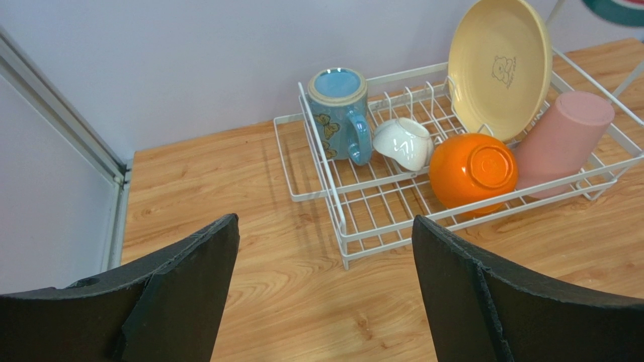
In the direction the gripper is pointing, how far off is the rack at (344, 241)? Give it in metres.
0.114
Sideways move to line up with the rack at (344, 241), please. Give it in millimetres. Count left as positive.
-21
